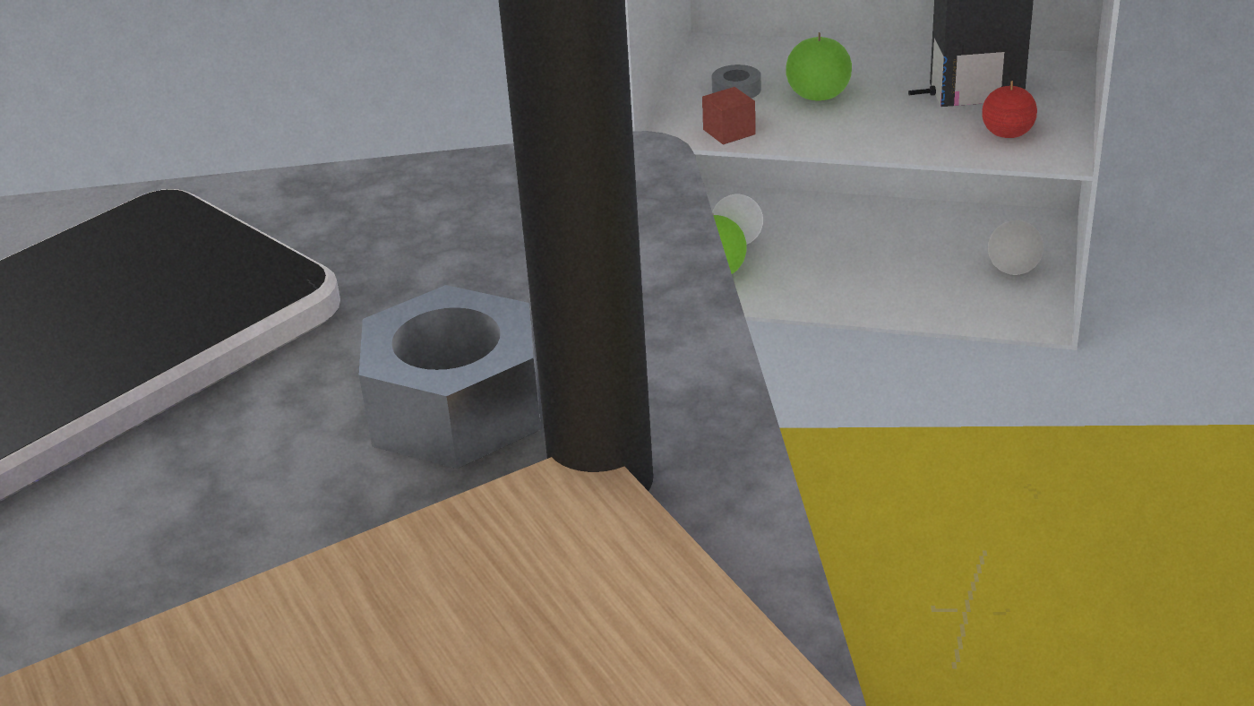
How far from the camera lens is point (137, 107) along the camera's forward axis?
2583 mm

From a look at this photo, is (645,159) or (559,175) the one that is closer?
(559,175)

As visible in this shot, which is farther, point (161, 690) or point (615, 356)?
point (615, 356)

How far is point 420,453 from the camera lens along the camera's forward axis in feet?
1.01

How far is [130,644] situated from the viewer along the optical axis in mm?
261

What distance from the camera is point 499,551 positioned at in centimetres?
27.4

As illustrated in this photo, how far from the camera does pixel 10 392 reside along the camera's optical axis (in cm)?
32.1

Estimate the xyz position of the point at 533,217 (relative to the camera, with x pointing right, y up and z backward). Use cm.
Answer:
(-1.5, 2.2, -26.3)

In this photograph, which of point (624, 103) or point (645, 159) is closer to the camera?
point (624, 103)

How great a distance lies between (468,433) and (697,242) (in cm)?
8.7

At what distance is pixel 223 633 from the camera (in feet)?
0.86

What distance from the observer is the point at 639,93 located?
1.90m

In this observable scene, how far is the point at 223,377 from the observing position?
33.4cm

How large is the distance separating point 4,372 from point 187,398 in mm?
36

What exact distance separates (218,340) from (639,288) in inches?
3.98

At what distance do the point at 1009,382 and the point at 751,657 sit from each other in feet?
5.52

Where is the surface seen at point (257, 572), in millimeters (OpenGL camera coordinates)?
(-64, -38, -287)
